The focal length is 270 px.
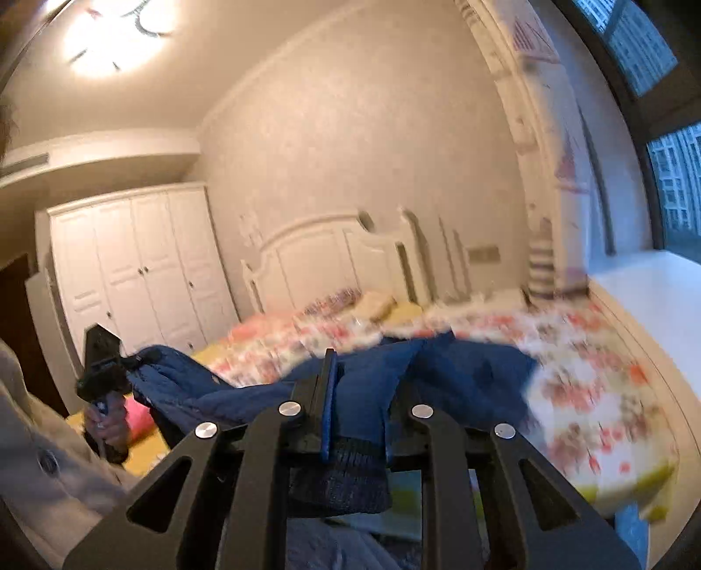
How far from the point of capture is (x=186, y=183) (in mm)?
2235

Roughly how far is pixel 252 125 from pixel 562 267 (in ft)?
7.826

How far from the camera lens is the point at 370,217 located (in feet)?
5.335

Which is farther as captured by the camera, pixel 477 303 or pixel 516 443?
pixel 477 303

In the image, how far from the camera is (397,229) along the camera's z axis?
155.2 cm

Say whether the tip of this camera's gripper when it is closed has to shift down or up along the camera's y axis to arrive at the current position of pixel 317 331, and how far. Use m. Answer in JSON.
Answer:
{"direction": "down", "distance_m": 0.110}

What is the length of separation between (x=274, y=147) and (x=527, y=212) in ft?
5.947

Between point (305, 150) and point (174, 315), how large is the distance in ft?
5.838

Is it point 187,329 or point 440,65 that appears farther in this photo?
point 187,329

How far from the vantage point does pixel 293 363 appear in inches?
30.30

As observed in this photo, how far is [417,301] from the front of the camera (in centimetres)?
157.6

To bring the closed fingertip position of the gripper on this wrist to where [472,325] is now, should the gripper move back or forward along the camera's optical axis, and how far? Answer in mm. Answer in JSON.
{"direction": "forward", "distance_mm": 563}

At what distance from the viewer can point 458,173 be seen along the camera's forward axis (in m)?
1.282

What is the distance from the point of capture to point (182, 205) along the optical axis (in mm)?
2196

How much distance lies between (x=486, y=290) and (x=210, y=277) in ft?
7.742

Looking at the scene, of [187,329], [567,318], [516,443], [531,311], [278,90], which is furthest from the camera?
[187,329]

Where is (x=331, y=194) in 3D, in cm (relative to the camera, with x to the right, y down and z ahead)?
(-14.2, -63.2, 171.8)

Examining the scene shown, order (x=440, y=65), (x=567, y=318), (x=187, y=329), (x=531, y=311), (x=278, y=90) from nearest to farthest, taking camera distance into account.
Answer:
(x=567, y=318) → (x=531, y=311) → (x=440, y=65) → (x=278, y=90) → (x=187, y=329)

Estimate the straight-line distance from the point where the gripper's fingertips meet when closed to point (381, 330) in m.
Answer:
0.769

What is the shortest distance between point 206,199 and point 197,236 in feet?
1.415

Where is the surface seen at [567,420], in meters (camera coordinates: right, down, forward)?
(0.299, 0.184, 0.254)

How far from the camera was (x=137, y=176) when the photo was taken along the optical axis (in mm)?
2068

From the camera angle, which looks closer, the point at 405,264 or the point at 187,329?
the point at 405,264

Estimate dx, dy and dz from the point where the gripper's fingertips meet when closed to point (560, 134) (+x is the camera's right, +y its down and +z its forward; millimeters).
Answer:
(517, -423, 312)

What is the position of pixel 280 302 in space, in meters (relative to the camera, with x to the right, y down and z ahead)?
(-0.598, 0.108, 2.173)

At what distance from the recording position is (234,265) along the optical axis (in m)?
2.443

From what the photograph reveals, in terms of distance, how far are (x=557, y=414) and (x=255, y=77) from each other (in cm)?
281.4
